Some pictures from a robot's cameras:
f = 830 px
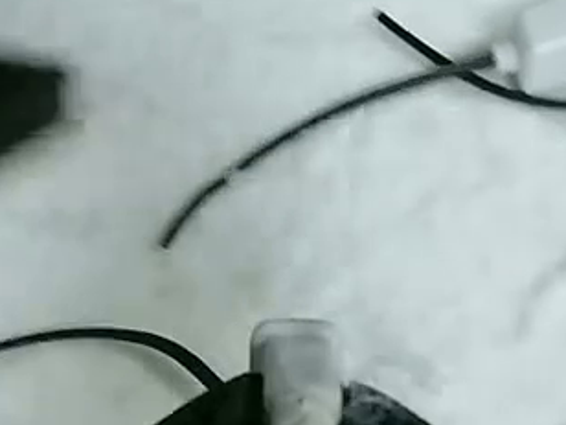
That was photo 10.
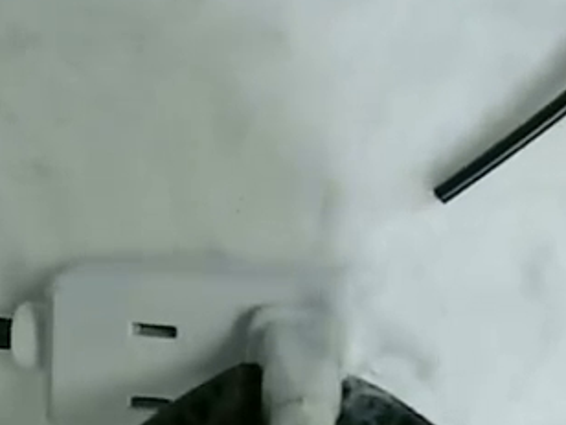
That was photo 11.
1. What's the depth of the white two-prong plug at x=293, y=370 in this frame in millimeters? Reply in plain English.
The camera is 125 millimetres from the white two-prong plug at x=293, y=370.
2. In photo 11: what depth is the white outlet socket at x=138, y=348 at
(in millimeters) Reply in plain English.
About 144 millimetres from the camera.
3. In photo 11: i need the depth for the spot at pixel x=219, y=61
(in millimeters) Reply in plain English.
Roughly 141 millimetres from the viewpoint.
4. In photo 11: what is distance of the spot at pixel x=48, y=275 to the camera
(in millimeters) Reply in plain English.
That's 148 millimetres.
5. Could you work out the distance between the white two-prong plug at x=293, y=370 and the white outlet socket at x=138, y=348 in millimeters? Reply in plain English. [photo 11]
About 32 millimetres apart.
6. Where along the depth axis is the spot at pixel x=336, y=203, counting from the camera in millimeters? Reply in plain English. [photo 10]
274 millimetres from the camera.
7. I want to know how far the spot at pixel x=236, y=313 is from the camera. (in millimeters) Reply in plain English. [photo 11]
I'd say 141 millimetres.
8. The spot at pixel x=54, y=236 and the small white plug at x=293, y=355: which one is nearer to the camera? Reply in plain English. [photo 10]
The small white plug at x=293, y=355 is nearer the lens.
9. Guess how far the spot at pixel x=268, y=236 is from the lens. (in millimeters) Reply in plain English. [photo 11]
I'd estimate 143 millimetres.
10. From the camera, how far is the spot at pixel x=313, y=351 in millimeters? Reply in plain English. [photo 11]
That's 128 millimetres.
